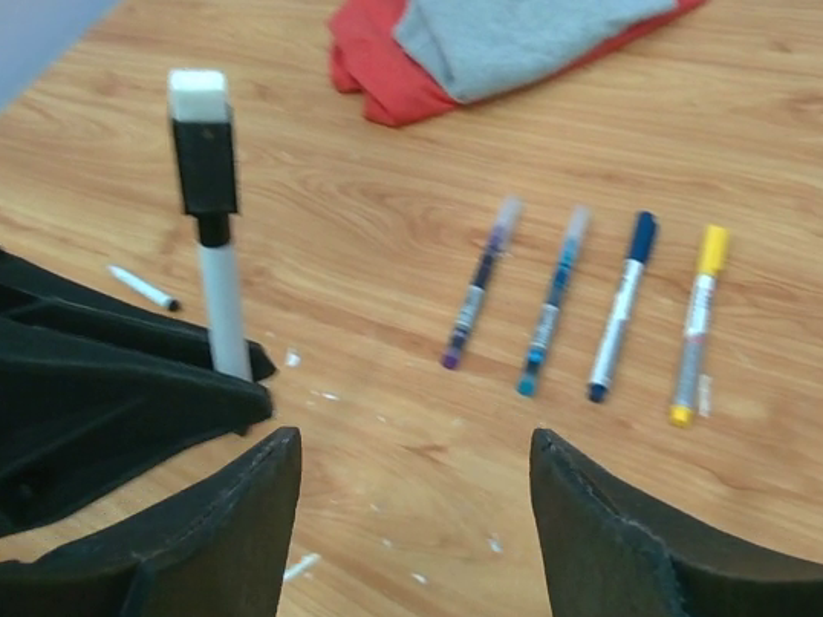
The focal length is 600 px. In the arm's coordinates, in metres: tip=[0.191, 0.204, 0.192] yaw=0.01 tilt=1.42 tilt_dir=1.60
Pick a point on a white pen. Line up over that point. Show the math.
White pen: pixel (201, 110)
Where the gripper would land: (466, 586)
Offset right in the picture ~ -0.029 m
Offset up in the picture ~ 0.051 m
Picture right, in the arm's axes = (cos(yaw), sin(yaw)) = (cos(0.01), sin(0.01)) = (1.000, 0.010)
Picture up, in the arm's axes = (-sin(yaw), cos(yaw)) = (-0.010, 1.000)
Move = offset right * picture right + offset up * picture up = -0.029 * (1.000, 0.010) + 0.051 * (-0.010, 1.000) = (-0.030, 0.051) m
Target = tip + move = (0.191, 0.204) + (-0.030, 0.051) = (0.161, 0.255) m
Length of the move = sqrt((-0.030)**2 + 0.051**2) = 0.059 m
Lined up already (within 0.02 m)? 0.059 >= 0.02, so no
